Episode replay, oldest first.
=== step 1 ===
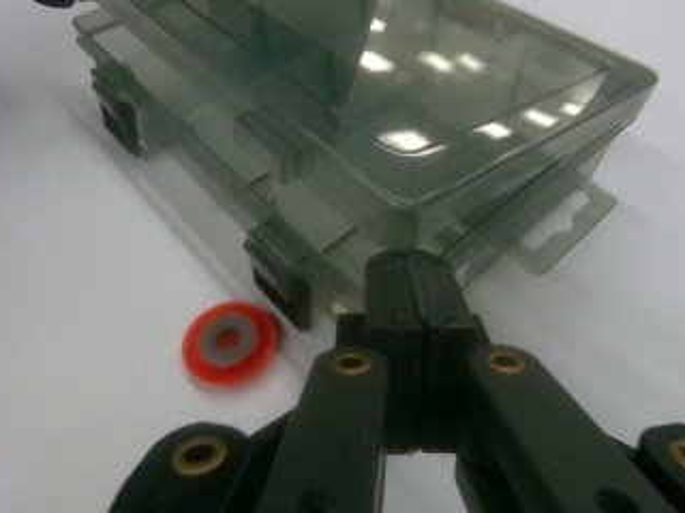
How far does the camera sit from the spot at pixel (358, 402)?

Its depth is about 62 millimeters.

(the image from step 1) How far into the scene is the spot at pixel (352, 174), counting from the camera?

101 millimeters from the camera.

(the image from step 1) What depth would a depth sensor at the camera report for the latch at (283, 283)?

Maybe 129 millimeters.

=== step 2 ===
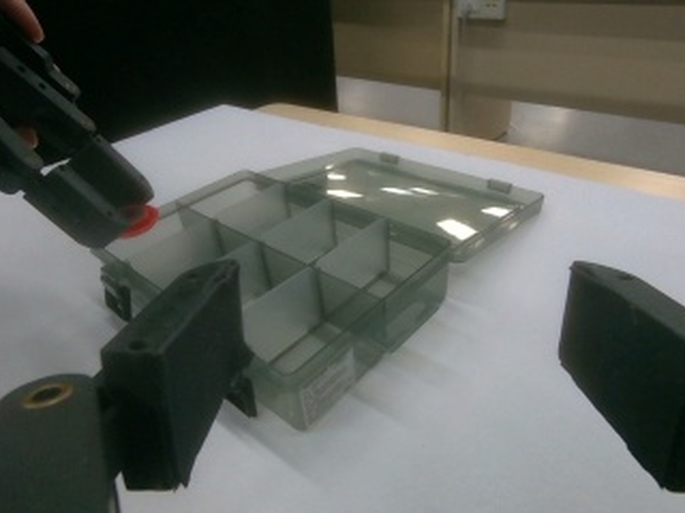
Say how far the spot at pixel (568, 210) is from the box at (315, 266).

They're about 226 millimeters apart.

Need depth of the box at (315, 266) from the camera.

It's roughly 258 millimeters from the lens.

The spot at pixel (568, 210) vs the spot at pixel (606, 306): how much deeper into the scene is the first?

283 millimeters more distance.

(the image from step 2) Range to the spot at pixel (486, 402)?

Close to 224 millimeters.

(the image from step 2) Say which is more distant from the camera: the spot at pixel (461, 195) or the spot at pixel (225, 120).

The spot at pixel (225, 120), it's more distant.

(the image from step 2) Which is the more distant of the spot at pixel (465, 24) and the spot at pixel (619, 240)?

The spot at pixel (465, 24) lies farther out.

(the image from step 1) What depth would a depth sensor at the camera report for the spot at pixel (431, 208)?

Approximately 95 millimeters.

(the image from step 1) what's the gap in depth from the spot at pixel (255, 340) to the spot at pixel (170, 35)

Roughly 23 millimeters farther from the camera.

